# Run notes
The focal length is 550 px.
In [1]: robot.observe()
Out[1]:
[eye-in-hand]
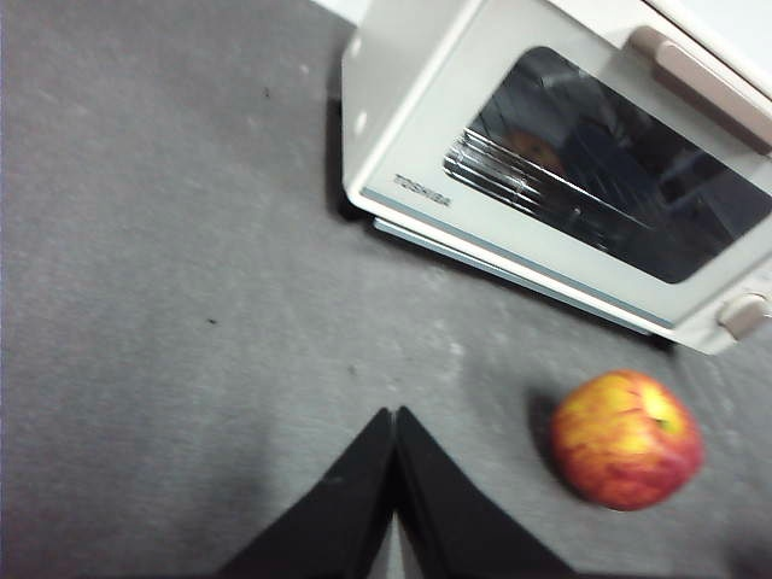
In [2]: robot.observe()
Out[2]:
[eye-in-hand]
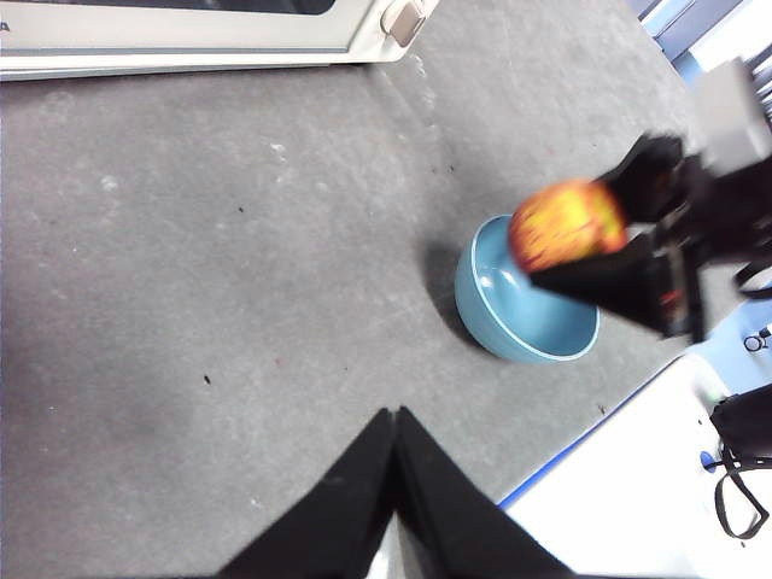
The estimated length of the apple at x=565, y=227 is 7 cm.
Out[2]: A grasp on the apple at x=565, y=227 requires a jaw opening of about 5 cm.
